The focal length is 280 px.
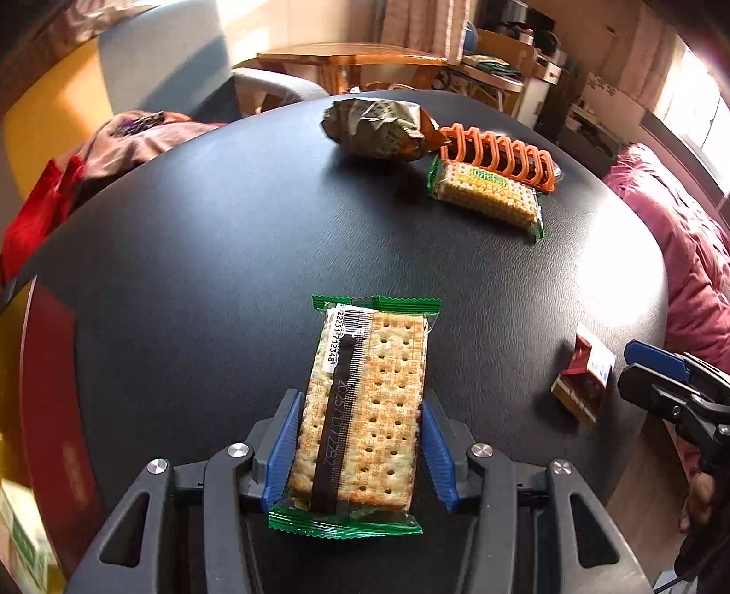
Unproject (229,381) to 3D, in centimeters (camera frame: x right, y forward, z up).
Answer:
(-6.9, 12.8, -4.2)

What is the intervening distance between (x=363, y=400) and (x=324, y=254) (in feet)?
0.33

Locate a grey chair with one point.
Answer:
[172, 68]

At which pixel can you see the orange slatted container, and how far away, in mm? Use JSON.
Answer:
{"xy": [499, 157], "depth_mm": 235}

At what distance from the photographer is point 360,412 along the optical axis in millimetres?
102

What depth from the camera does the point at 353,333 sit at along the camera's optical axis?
0.399 ft

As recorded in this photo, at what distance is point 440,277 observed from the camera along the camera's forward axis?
0.570ft

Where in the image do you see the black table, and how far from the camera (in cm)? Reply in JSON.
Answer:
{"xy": [226, 275], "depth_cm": 16.4}

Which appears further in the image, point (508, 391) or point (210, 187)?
point (210, 187)

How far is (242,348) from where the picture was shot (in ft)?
0.46

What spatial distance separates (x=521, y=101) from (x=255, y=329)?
6.716 ft

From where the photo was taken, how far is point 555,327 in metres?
0.16

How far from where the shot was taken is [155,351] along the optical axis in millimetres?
132

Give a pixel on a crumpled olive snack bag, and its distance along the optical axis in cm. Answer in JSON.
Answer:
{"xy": [378, 129], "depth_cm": 20.1}

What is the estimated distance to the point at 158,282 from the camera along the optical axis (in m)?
0.16

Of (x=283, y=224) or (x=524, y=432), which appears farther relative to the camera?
(x=283, y=224)

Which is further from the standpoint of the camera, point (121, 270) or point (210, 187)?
point (210, 187)

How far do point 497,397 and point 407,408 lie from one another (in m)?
0.06

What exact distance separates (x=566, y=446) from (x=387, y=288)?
0.15 meters

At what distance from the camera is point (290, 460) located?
8.3 centimetres

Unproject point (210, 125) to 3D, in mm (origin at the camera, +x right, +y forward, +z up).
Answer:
(-268, 378, 311)
